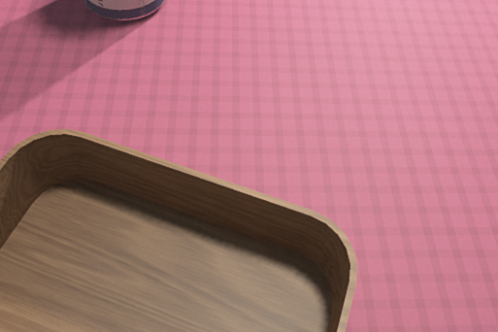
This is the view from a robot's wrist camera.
How deep is the tray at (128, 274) relative to the fingertips, in the gripper's pointing direction in metres? Roughly is fine. Number only.
0.13
Fingertips: closer than 0.4 metres to the spot at (379, 189)? Reply YES or NO.
YES
Operator check: the tray left or right of TCP?
left
After a 0.2 metres push forward along its pointing axis, is the end effector still shy of the spot at (305, 249)? Reply YES or NO.
NO
Is the spot at (305, 249) to the gripper's left or to its right?
right
